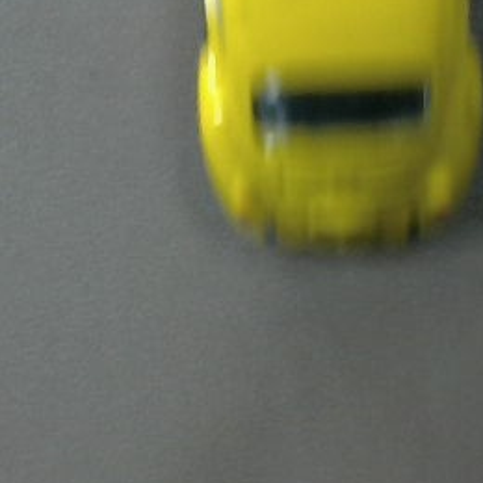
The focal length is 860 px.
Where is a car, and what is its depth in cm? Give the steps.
Position in the image: (342, 99)
Edge pixels: (207, 32), (469, 25)
Size in pixels = √((469 - 207)² + (32 - 25)²) = 262 px
Physical size ≈ 4.0 cm
Distance from the camera = focal length × physical size / size in pixels = 860 × 4.0 / 262 = 13.1 cm
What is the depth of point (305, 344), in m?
0.160
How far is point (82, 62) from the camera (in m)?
0.162
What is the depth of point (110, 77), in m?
0.161
